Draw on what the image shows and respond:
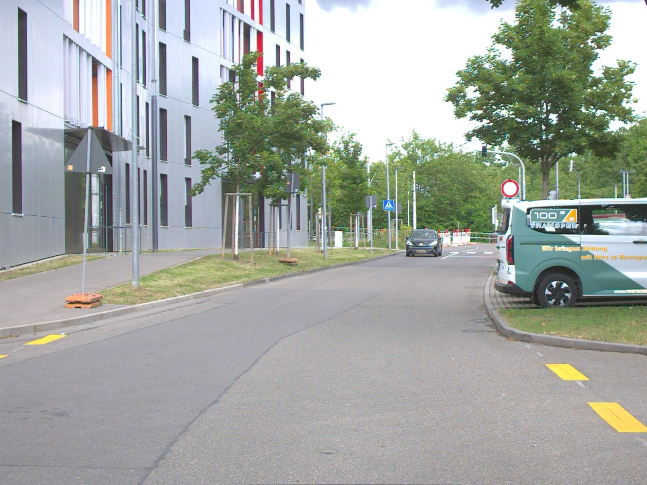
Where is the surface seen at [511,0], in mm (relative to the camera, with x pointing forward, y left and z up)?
(20581, -2799, 3583)

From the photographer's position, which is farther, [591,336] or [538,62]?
[538,62]

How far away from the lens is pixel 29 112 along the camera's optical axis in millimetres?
33515

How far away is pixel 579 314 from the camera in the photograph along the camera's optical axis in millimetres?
22521

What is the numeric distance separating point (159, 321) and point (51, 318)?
1675mm

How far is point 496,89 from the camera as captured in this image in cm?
4427

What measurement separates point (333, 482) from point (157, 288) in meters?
20.3

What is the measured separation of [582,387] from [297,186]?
3874 centimetres

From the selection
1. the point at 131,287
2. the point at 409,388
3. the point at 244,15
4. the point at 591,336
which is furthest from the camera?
the point at 244,15

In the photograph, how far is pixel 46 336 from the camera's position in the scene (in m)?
19.1

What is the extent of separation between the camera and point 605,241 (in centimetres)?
2391

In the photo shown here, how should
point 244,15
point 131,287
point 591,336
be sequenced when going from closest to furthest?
point 591,336 < point 131,287 < point 244,15

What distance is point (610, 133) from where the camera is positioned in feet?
143

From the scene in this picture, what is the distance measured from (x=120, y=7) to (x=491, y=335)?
31048 mm

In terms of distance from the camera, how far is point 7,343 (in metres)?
18.1

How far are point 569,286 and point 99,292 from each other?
9083 millimetres

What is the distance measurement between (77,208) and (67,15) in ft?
17.7

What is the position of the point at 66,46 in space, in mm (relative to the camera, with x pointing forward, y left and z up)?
(38091, 7040, 5347)

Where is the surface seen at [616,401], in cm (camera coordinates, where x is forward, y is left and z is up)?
(1161, -246, -133)

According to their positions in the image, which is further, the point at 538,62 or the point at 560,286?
the point at 538,62

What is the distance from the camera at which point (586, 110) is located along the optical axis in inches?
1717

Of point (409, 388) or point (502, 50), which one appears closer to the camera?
point (409, 388)

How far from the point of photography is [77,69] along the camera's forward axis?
132ft
